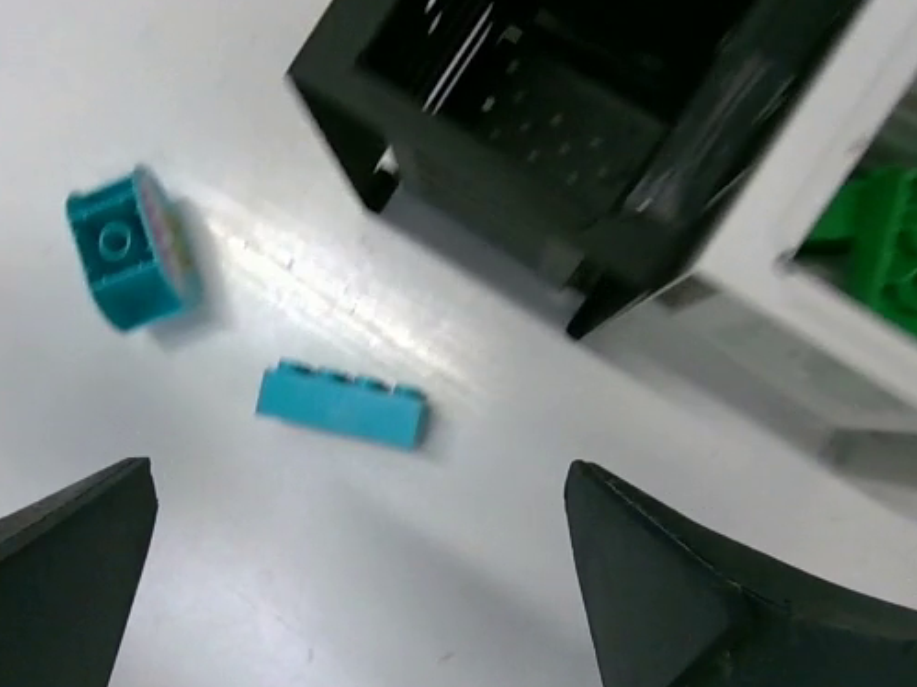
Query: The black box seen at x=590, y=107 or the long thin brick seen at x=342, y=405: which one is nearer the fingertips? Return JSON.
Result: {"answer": "long thin brick"}
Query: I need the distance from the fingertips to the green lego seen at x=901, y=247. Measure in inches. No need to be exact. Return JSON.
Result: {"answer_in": 7}
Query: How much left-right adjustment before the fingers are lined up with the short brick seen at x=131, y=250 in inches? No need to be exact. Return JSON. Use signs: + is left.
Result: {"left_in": 4}
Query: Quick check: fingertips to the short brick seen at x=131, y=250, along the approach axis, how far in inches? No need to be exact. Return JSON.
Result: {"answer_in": 6}
